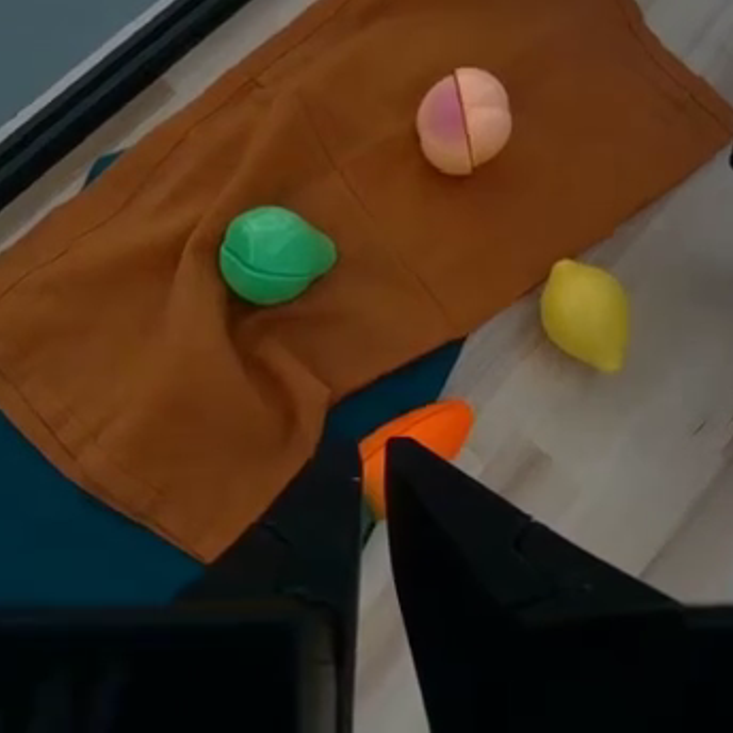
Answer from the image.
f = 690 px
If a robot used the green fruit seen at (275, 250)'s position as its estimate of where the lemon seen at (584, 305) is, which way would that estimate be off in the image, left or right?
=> left
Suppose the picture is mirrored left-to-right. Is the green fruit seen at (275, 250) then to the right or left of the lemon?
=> right
